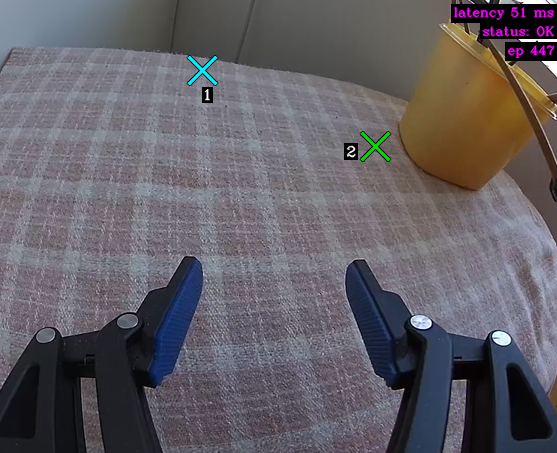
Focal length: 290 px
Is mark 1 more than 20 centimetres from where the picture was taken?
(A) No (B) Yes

B

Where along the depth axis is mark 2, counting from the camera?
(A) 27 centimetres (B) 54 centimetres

A

